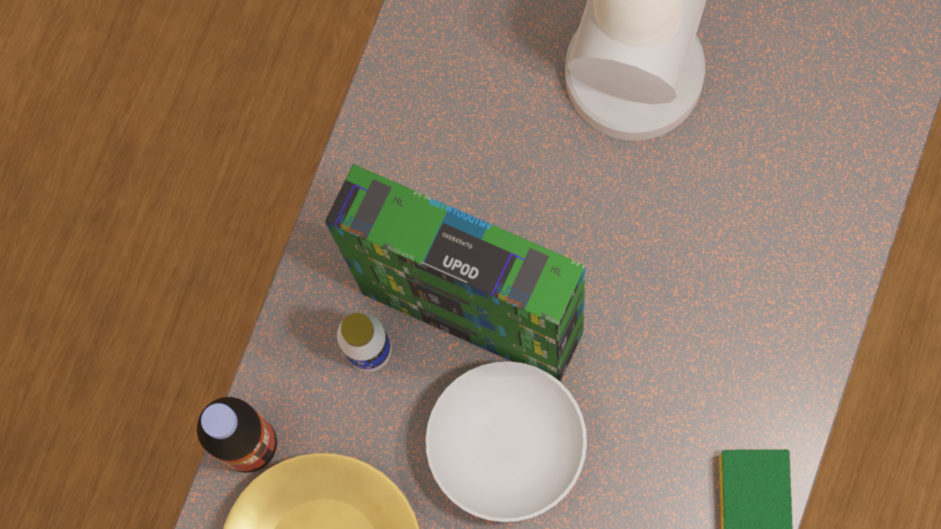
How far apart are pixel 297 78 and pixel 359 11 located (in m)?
0.14

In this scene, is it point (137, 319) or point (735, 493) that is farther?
point (137, 319)

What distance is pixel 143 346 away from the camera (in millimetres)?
2816

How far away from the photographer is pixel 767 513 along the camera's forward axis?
1.75m

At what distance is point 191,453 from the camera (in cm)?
277.6

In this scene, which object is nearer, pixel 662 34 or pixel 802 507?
pixel 662 34

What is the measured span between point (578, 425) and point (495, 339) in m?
0.12

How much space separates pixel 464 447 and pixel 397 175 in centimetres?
28.2

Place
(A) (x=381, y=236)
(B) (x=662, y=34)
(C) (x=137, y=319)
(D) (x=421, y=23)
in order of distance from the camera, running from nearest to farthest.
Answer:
(A) (x=381, y=236) < (B) (x=662, y=34) < (D) (x=421, y=23) < (C) (x=137, y=319)

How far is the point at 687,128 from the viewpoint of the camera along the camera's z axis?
6.158ft

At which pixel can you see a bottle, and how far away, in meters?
(237,434), 1.696 meters

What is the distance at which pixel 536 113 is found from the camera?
1889 mm

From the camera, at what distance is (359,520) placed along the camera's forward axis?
1.80 m

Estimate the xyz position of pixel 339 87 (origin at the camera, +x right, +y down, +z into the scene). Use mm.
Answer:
(-202, -272, 2892)

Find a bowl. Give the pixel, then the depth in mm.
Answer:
[506, 441], 1812 mm

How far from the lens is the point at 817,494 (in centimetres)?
271.4

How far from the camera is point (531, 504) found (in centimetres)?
177.6

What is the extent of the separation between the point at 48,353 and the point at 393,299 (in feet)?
3.85

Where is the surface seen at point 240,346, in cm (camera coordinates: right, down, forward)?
(-34.4, 12.3, 280.9)
